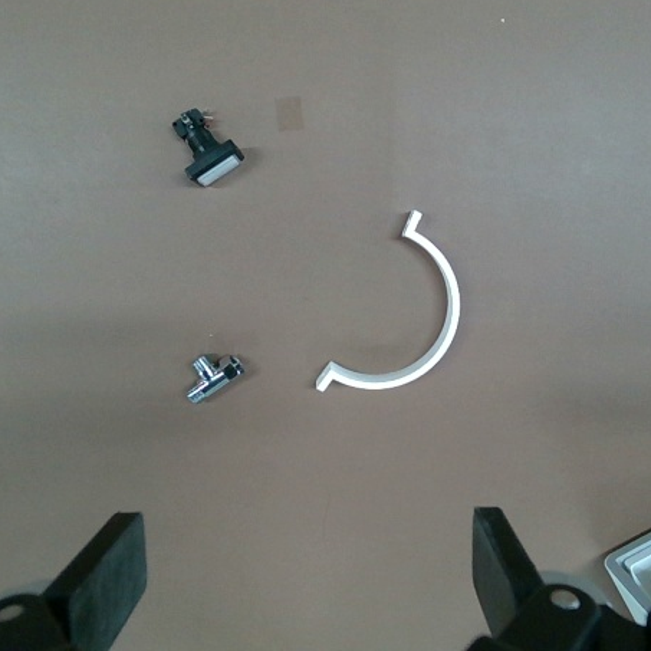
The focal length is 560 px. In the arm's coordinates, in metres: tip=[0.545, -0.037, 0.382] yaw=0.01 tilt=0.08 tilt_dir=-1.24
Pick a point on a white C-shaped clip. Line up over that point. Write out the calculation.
White C-shaped clip: pixel (334, 371)
Spot straight below the gripper: (326, 311)
Error right in the picture ≈ 0.006 m
Error up in the picture ≈ -0.056 m
Picture right, in the arm's axes = (cos(yaw), sin(yaw)) = (cos(0.01), sin(0.01)) = (1.000, 0.010)
Picture up, in the arm's axes = (-sin(yaw), cos(yaw)) = (-0.010, 1.000)
Move = error right × picture right + error up × picture up = 0.006 × (1.000, 0.010) + (-0.056) × (-0.010, 1.000) = (0.007, -0.056) m
Goal = tip + move = (0.545, -0.037) + (0.007, -0.056) = (0.552, -0.093) m
Length of the move = √(0.007² + (-0.056)²) = 0.056 m
Already lined up (within 0.02 m)? 0.056 ≥ 0.02, so no
